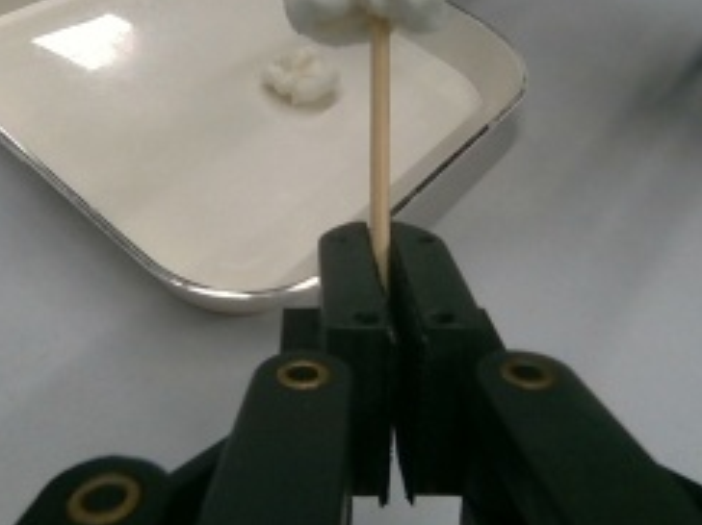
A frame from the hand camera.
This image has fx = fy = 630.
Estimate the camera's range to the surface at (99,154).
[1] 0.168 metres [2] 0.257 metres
1

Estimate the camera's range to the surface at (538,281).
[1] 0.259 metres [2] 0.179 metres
2

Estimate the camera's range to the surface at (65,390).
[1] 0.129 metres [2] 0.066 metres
1

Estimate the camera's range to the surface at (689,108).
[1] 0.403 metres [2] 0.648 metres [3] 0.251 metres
3

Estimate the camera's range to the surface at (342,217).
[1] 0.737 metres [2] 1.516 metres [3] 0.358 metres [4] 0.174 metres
4

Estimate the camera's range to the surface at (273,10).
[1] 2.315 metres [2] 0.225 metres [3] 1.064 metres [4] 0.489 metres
2

